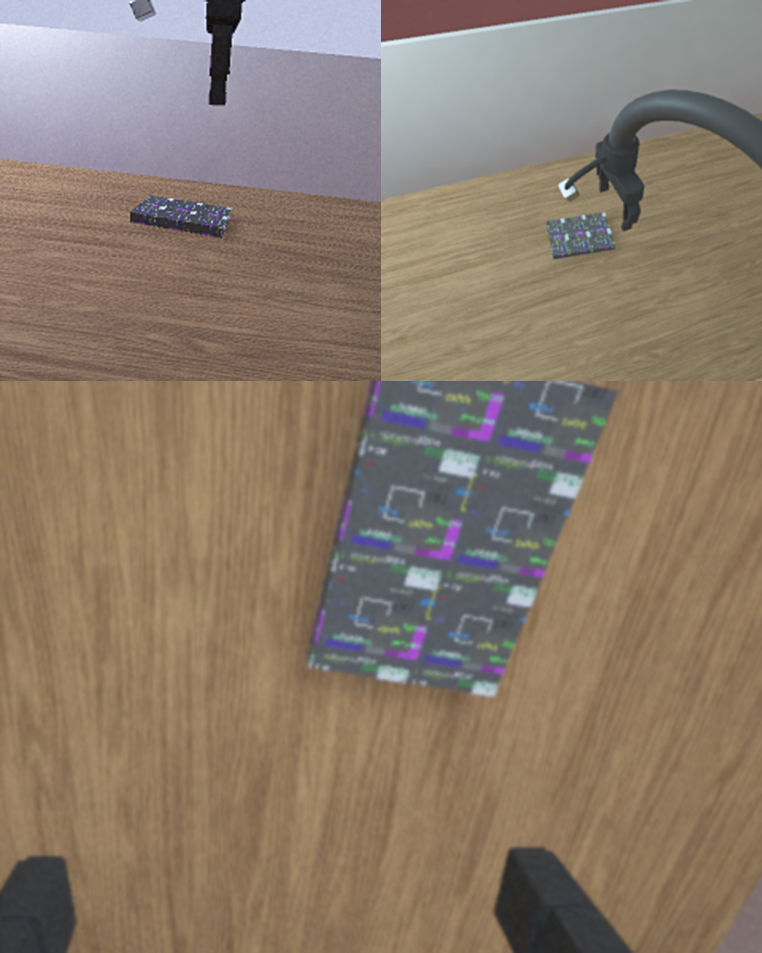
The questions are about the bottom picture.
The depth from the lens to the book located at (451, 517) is 12.9 in.
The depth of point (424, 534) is 13.0 in.
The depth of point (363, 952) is 19.4 in.
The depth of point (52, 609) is 12.5 in.
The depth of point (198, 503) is 12.4 in.
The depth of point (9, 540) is 11.7 in.
